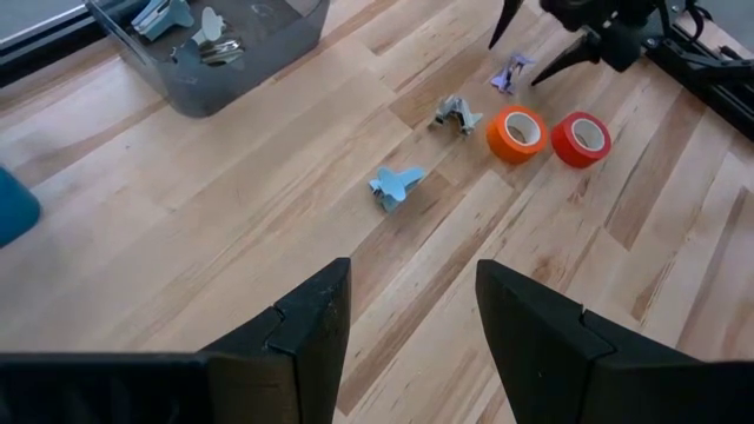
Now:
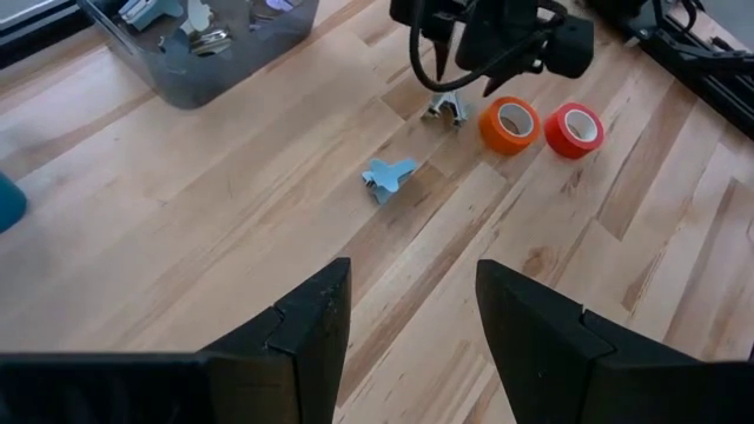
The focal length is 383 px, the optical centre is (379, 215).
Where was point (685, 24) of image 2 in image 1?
[692, 33]
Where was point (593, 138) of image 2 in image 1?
[600, 147]
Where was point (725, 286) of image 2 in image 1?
[736, 297]
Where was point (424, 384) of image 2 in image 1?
[431, 394]
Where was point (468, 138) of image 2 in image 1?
[475, 147]
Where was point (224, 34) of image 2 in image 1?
[236, 45]
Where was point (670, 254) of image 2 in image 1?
[680, 264]
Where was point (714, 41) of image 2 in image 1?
[722, 50]
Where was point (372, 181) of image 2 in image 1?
[380, 190]
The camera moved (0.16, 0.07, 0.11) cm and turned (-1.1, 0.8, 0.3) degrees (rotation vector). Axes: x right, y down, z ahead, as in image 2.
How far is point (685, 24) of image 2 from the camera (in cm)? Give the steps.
Match in image 1: (692, 33)
Lens distortion: small
With the camera's turn undone = (692, 33) rotated by (1.1, -0.8, -0.3) degrees = (685, 24)
Parallax in x = 685 − 685 = 0 px, too small to triangulate
Depth by eye ≈ 58.9 cm
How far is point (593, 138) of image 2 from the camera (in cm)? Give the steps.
Match in image 1: (600, 147)
Lens distortion: small
With the camera's turn undone = (600, 147) rotated by (1.1, -0.8, -0.3) degrees = (593, 139)
Parallax in y = 139 − 138 = 1 px, too small to triangulate
Depth by eye ≈ 44.1 cm
